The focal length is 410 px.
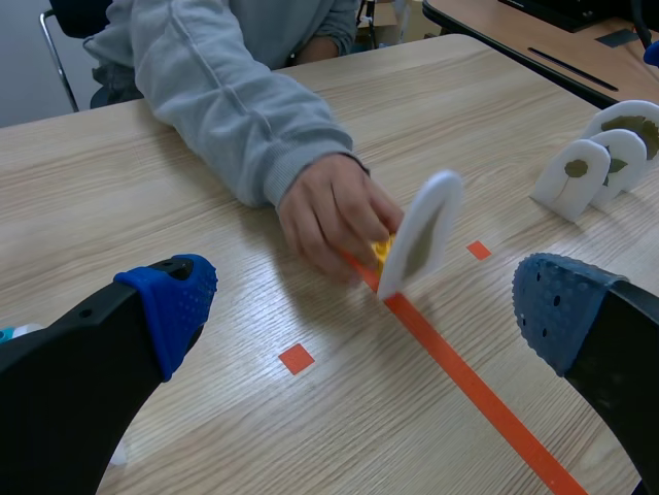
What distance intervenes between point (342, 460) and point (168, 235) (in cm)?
23.9

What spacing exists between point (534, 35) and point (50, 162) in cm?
85.4

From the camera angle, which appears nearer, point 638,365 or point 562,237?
point 638,365

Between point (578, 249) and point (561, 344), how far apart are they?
1.290ft

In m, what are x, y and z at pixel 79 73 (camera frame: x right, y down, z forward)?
(-0.703, -0.508, 1.117)

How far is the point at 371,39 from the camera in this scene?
1.84m

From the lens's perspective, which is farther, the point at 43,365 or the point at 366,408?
the point at 366,408

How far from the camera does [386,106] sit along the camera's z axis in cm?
55.6

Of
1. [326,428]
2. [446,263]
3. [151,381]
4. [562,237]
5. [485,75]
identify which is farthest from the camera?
[485,75]

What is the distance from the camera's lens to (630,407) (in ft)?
0.26

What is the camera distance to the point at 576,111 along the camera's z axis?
2.042 ft

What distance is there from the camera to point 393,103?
56.5cm

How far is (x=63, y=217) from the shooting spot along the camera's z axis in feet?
1.19

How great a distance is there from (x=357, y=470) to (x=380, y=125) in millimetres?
409

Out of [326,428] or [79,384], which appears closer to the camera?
[79,384]

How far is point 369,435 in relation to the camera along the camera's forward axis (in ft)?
0.91

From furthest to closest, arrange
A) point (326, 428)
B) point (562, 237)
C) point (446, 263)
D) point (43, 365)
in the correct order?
1. point (562, 237)
2. point (446, 263)
3. point (326, 428)
4. point (43, 365)

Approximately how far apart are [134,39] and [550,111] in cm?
57.2

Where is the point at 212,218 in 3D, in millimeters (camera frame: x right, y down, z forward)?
(-114, -37, 387)

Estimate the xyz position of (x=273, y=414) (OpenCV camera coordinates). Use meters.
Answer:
(-0.041, 0.108, 0.279)

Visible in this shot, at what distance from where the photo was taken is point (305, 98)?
1.217 feet

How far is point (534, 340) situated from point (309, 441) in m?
0.21

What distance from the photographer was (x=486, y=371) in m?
0.32
